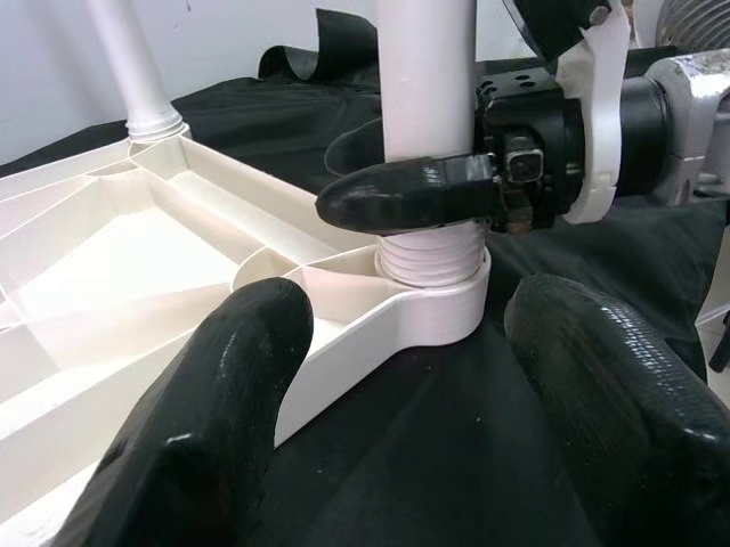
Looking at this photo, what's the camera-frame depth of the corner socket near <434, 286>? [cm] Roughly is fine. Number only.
22
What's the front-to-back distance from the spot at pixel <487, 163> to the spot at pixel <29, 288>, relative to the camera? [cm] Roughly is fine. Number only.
13
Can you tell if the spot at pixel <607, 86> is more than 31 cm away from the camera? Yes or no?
no
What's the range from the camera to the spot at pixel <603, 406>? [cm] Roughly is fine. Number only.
7
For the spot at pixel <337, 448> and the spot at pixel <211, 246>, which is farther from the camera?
spot at pixel <211, 246>
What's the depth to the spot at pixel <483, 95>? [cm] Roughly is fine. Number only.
18
